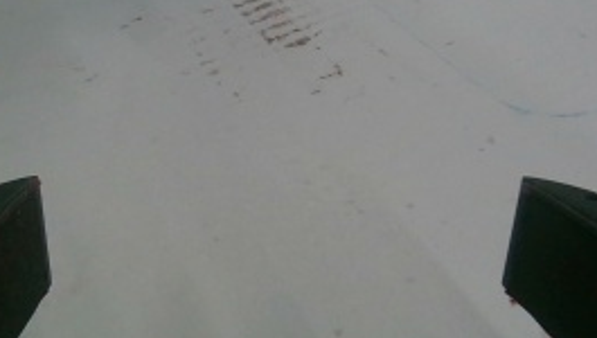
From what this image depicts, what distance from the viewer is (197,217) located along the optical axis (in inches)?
9.58

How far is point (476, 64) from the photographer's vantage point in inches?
12.40

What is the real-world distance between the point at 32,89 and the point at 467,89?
276 millimetres

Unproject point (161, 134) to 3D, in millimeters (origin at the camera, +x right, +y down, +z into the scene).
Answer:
(-81, -21, 280)

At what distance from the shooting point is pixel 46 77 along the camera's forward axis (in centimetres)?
31.5

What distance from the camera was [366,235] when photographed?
236 mm

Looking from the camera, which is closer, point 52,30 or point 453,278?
point 453,278

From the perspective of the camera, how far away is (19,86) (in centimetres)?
31.0

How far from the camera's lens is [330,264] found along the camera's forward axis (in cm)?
22.7

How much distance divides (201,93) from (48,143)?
9.8 cm

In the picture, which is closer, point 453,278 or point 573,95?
point 453,278

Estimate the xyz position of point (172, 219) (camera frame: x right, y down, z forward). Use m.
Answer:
(-0.064, 0.026, 0.243)

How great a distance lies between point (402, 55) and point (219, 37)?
0.402 feet

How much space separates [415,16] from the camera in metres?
0.348

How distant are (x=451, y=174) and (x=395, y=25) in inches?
5.12

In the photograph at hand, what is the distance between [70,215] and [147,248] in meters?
0.050

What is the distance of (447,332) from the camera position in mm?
207

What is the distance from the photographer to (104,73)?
317 millimetres

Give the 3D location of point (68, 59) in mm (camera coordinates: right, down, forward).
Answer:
(-163, -78, 328)

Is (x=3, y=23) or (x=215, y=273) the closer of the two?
(x=215, y=273)

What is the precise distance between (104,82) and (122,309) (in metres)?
0.165
